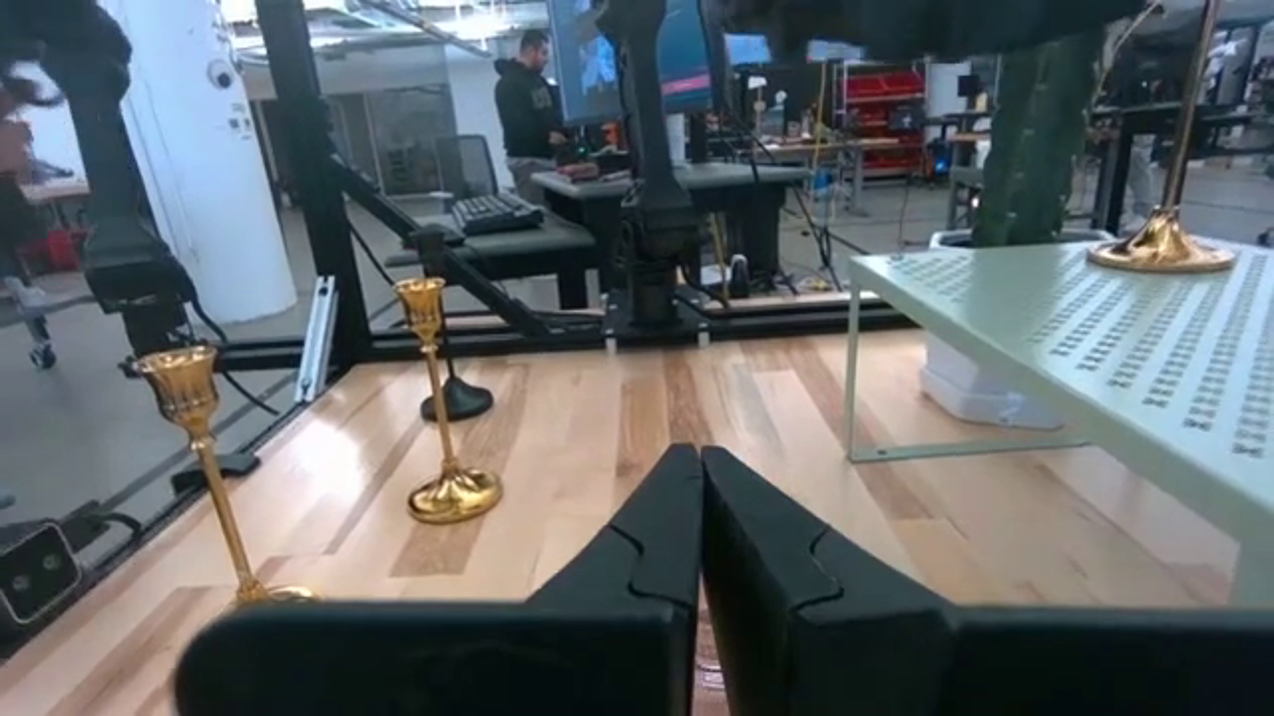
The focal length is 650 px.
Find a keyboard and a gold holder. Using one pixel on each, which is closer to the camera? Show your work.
Keyboard: at (488, 215), depth ≈ 125.2 cm
Gold holder: at (462, 494), depth ≈ 45.4 cm
Depths: 45.4 < 125.2
Answer: gold holder
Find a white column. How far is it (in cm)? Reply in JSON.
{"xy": [188, 116], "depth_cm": 337.2}
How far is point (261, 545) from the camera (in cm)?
42.5
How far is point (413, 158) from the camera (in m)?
4.25
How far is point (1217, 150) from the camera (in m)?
3.84
